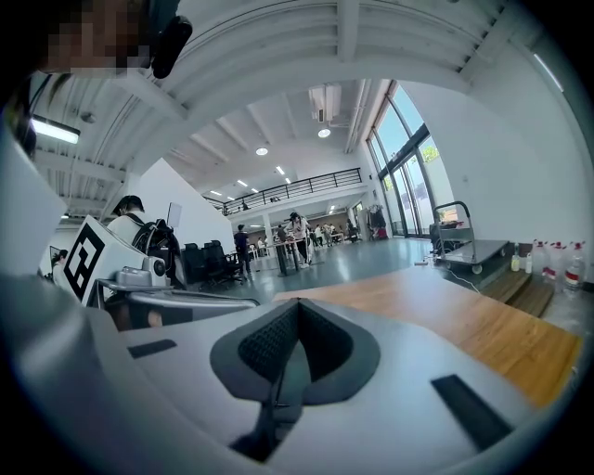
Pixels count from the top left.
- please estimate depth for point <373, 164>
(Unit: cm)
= 518.5
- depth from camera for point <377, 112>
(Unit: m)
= 3.541
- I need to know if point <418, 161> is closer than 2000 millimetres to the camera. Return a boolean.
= False
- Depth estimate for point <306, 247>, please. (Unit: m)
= 3.595
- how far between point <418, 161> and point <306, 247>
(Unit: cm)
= 371.4
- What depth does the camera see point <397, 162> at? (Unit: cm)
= 364.5
